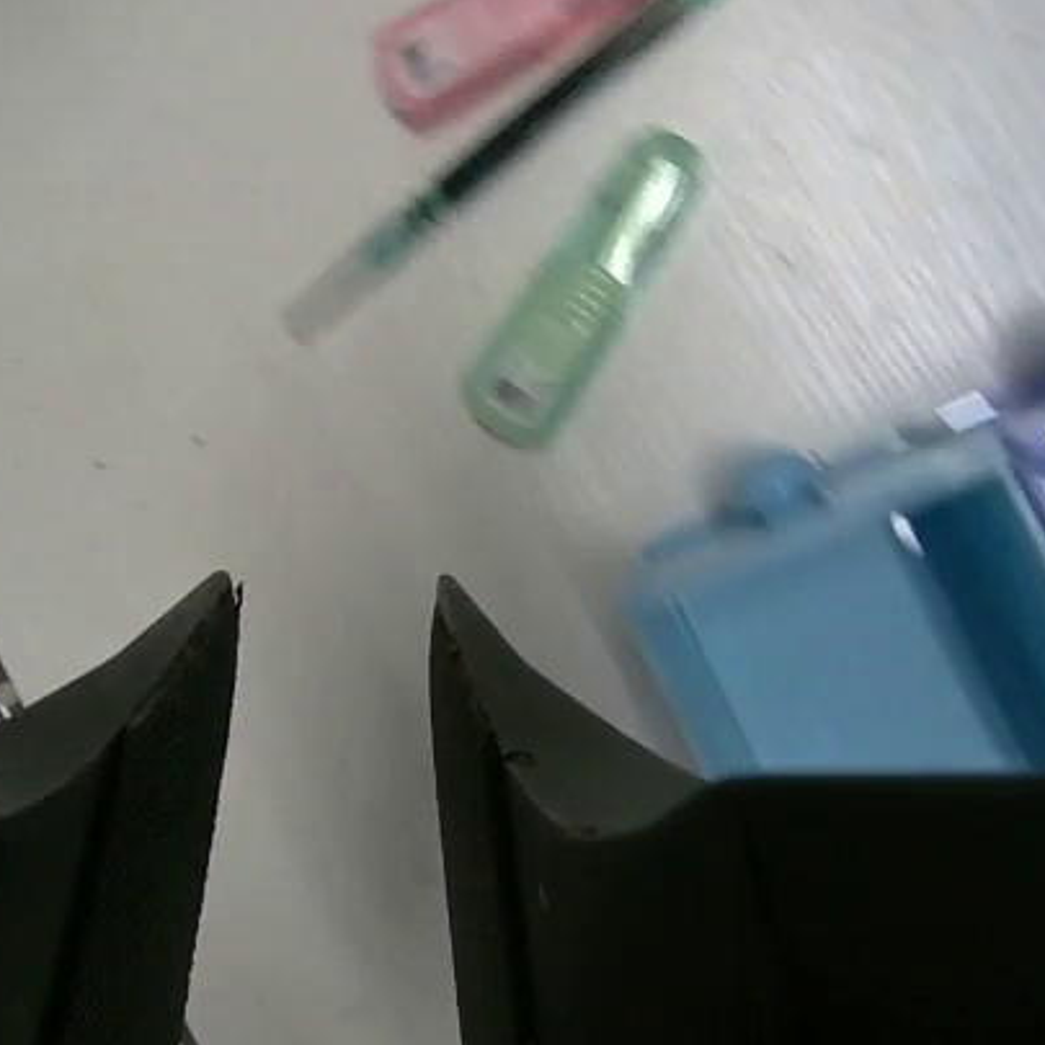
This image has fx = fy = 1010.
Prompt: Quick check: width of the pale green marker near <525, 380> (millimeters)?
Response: About 24 millimeters

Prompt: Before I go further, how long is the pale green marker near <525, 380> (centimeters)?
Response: About 8.6 centimeters

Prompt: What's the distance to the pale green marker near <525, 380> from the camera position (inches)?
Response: About 10.3 inches

